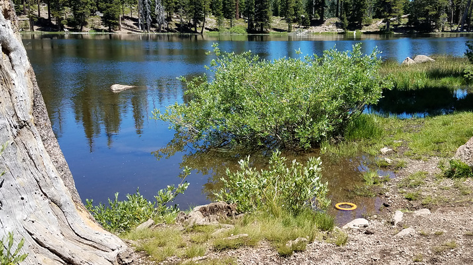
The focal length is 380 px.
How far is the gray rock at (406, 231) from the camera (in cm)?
540.2
